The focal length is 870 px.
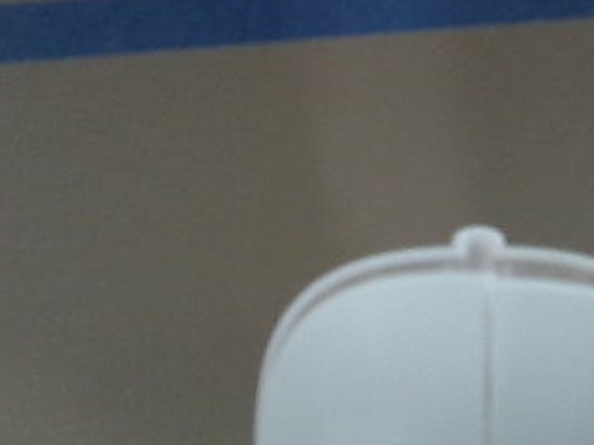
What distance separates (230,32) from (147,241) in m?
0.047

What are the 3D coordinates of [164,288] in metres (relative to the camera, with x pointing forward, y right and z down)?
(0.188, -0.027, 0.014)

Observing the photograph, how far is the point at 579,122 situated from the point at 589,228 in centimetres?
2.4

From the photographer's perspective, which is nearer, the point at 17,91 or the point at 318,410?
the point at 318,410

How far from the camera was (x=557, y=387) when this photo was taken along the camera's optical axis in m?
0.110

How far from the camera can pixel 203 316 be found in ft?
0.627

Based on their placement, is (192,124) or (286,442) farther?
(192,124)

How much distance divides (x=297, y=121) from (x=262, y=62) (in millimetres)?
13

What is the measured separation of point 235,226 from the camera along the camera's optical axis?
18.1 centimetres

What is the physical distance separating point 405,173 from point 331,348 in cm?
6.6

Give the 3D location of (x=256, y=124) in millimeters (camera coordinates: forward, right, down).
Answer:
(171, -8, -19)

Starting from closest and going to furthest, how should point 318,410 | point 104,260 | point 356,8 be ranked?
point 318,410
point 356,8
point 104,260

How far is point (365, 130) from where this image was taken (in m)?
0.172

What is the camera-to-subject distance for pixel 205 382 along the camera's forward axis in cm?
19.9

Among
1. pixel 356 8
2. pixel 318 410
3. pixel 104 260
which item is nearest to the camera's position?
pixel 318 410

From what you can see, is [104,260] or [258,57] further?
[104,260]

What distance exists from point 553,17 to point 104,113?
0.288 ft

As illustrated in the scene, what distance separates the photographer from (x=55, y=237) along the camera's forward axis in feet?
0.600

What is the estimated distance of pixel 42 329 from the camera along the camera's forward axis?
7.59 inches

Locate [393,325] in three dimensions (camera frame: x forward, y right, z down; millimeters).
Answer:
(113, 13, 13)

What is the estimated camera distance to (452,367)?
109mm

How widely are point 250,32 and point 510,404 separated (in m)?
0.087

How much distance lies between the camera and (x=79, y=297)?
189mm
